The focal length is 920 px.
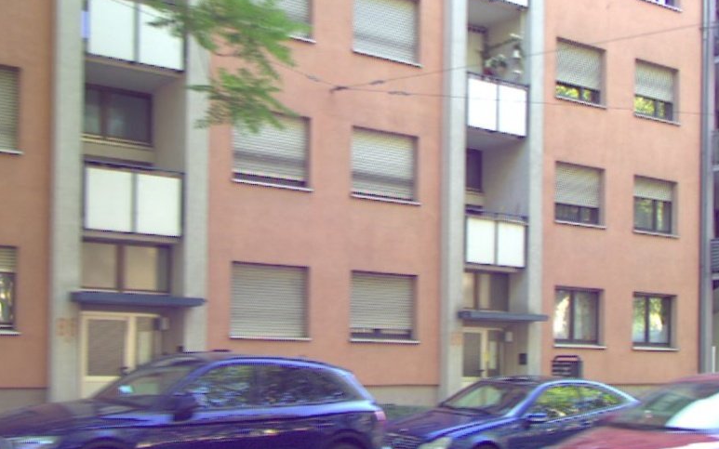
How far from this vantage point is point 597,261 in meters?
23.8

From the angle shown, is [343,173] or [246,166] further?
[343,173]

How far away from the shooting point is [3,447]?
25.9 feet

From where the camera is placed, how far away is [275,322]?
1801 centimetres

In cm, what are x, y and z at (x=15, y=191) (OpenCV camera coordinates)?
(-574, -57, 1489)

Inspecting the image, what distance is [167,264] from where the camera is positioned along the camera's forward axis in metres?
16.8

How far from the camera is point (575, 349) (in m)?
23.0

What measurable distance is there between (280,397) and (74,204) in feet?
24.2

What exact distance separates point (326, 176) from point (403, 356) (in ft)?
13.3

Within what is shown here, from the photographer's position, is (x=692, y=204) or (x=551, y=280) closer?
(x=551, y=280)

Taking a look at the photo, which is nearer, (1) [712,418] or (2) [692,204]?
(1) [712,418]

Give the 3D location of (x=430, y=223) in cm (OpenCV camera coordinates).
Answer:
(150, 0, 2051)

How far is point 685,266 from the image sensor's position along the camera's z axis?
85.0ft

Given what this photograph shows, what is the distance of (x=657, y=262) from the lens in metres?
25.2

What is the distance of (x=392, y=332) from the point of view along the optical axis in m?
19.7

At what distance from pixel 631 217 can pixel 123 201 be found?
1466 cm

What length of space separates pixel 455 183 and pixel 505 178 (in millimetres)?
2219

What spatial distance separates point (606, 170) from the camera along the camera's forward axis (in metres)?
24.3

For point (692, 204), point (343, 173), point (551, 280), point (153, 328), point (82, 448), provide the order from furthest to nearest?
point (692, 204), point (551, 280), point (343, 173), point (153, 328), point (82, 448)

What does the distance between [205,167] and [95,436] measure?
9502mm

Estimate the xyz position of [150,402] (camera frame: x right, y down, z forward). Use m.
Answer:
(-2.02, 1.64, 8.58)

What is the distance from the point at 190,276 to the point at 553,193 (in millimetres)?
10484

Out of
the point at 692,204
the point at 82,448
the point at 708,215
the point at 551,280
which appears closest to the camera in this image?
the point at 82,448
